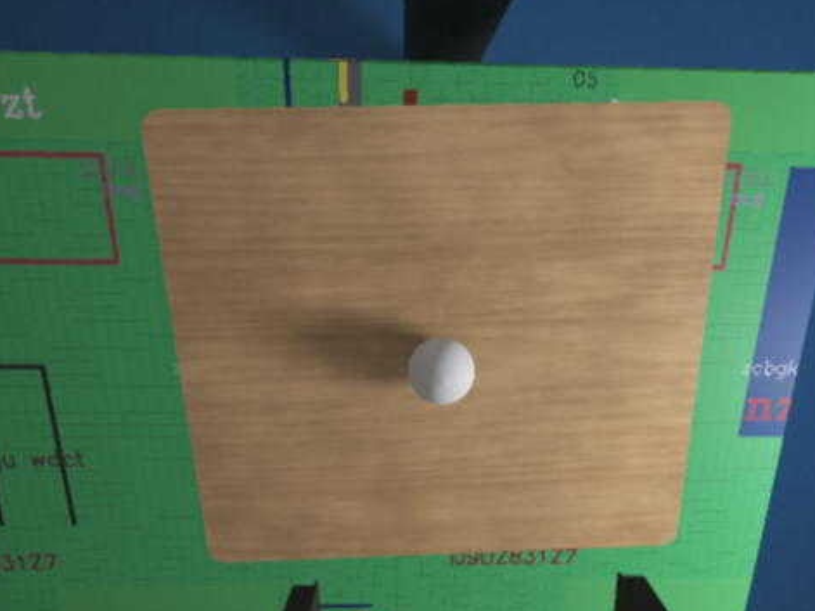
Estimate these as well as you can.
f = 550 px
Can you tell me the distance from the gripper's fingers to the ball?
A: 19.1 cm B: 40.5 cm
A: 19.1 cm
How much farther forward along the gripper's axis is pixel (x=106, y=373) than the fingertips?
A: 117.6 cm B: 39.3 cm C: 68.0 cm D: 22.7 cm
D: 22.7 cm
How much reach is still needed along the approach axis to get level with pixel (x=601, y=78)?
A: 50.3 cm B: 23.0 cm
B: 23.0 cm
